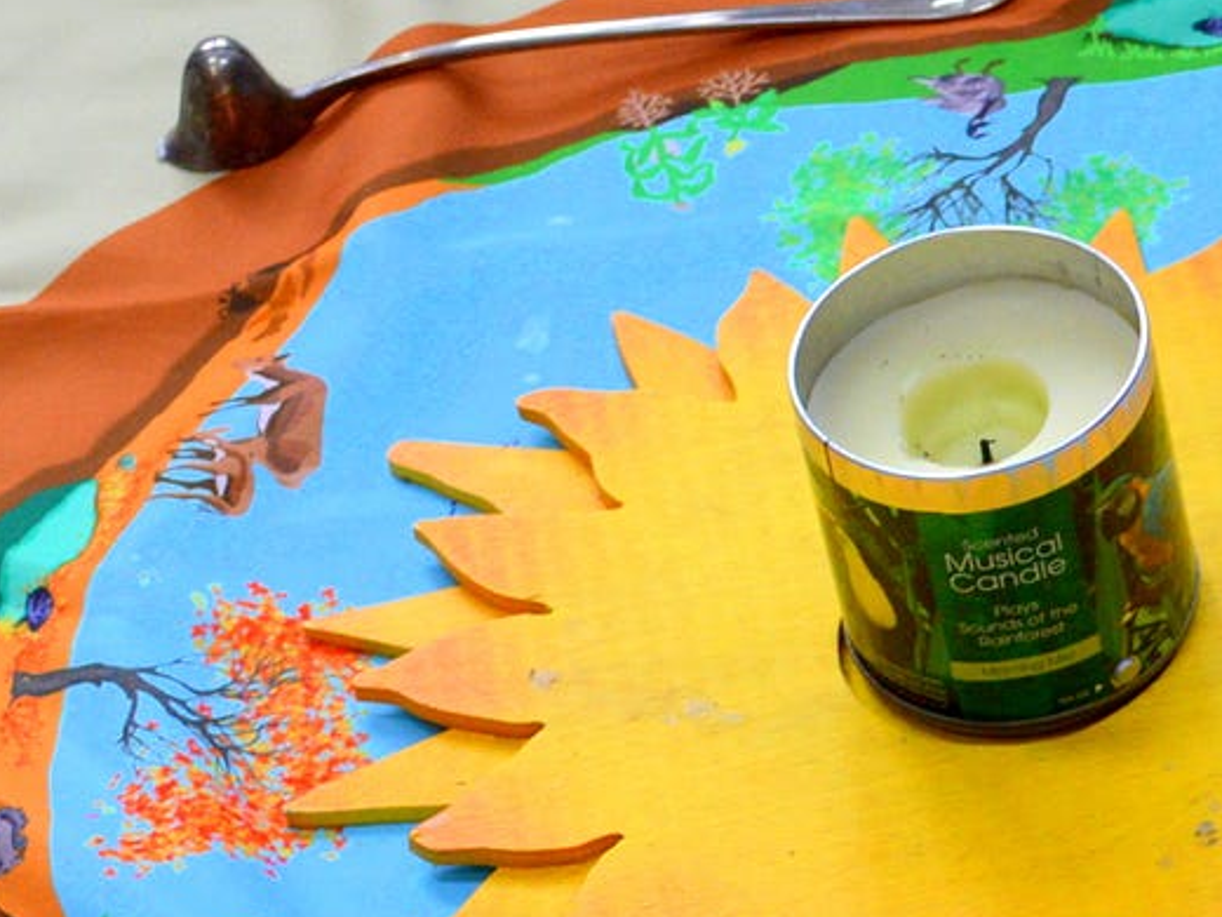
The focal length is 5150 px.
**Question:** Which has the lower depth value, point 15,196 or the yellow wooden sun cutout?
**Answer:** The yellow wooden sun cutout

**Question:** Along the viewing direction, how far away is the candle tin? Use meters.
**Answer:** 1.06 metres

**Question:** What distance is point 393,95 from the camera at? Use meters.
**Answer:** 1.28 metres

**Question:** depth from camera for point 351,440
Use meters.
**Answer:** 1.21 metres

